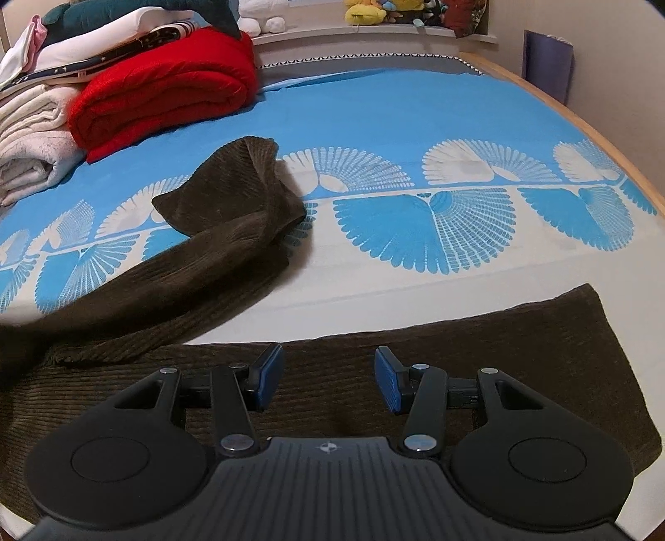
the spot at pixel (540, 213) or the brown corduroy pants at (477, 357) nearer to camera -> The brown corduroy pants at (477, 357)
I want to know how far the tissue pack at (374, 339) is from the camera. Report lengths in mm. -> Tissue pack not found
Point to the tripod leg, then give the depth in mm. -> Not found
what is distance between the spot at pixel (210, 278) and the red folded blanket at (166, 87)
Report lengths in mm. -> 607 millimetres
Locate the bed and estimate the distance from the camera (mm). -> (415, 99), 637 millimetres
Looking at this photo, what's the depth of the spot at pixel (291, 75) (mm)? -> 856 millimetres
